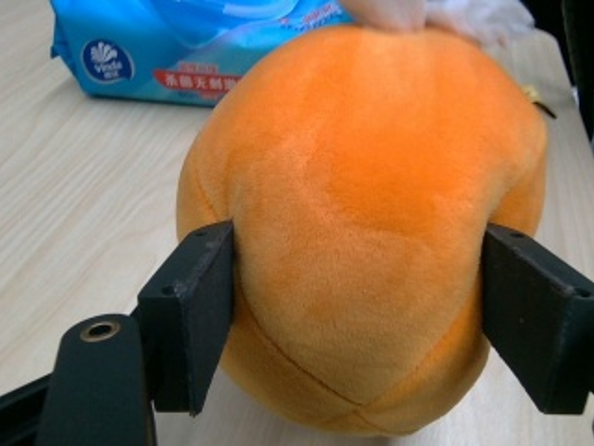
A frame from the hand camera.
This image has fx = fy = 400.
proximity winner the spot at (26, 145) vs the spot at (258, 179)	the spot at (258, 179)
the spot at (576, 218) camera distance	21.5cm
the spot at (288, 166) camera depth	8.0cm
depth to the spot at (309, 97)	8.4cm
